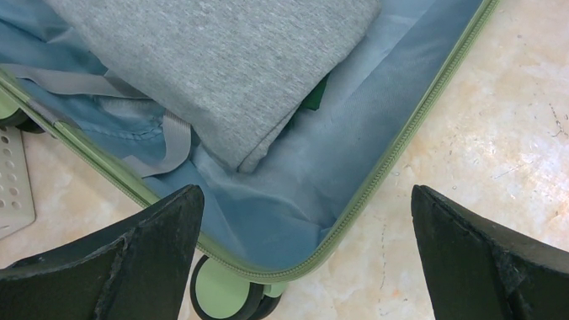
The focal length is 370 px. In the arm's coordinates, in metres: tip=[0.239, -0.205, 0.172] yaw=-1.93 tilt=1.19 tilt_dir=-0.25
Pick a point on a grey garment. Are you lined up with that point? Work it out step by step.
Grey garment: pixel (221, 25)
Going straight down, the gripper lands at: (356, 228)
Offset right in the picture ≈ -0.074 m
Offset up in the picture ≈ 0.130 m
Picture right, in the arm's axes = (cos(yaw), sin(yaw)) = (cos(-1.93), sin(-1.93)) = (-0.352, -0.936)
Picture up, in the arm's axes = (-sin(yaw), cos(yaw)) = (0.936, -0.352)
Move = offset right * picture right + offset up * picture up = -0.074 * (-0.352, -0.936) + 0.130 * (0.936, -0.352) = (0.148, 0.024) m
Target = tip + move = (0.239, -0.205) + (0.148, 0.024) = (0.387, -0.181) m
Distance to move = sqrt(0.148^2 + 0.024^2) = 0.150 m
Lined up (within 0.02 m)? 0.150 >= 0.02, so no
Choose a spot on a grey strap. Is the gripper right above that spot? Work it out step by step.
Grey strap: pixel (62, 82)
Going straight down, the gripper lands at: (356, 228)
Offset right in the picture ≈ -0.233 m
Offset up in the picture ≈ 0.120 m
Picture right, in the arm's axes = (cos(yaw), sin(yaw)) = (cos(-1.93), sin(-1.93)) = (-0.352, -0.936)
Picture up, in the arm's axes = (-sin(yaw), cos(yaw)) = (0.936, -0.352)
Move = offset right * picture right + offset up * picture up = -0.233 * (-0.352, -0.936) + 0.120 * (0.936, -0.352) = (0.194, 0.176) m
Target = tip + move = (0.239, -0.205) + (0.194, 0.176) = (0.433, -0.029) m
Distance to move = sqrt(0.194^2 + 0.176^2) = 0.262 m
Lined up (within 0.02 m)? 0.262 >= 0.02, so no
